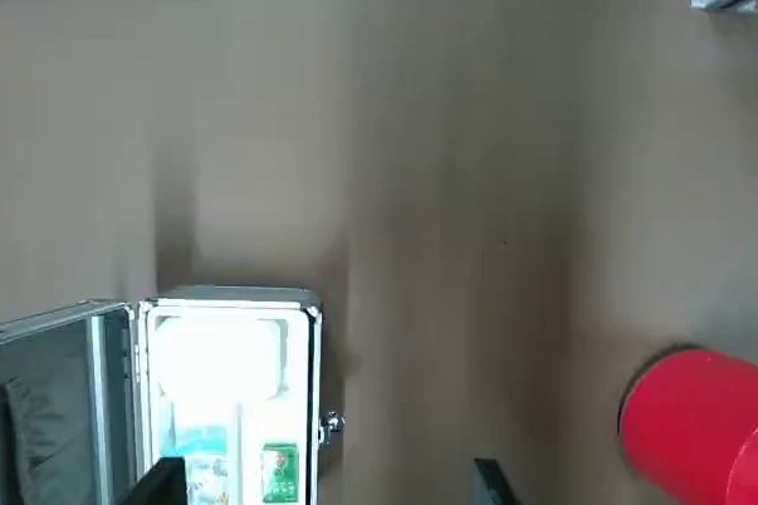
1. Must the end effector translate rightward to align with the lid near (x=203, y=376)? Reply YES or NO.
NO
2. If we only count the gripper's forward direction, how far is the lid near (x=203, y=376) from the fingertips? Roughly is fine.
Roughly 11 in.
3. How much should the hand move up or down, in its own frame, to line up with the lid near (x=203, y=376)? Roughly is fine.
2 in down.
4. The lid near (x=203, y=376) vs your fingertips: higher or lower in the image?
Higher.
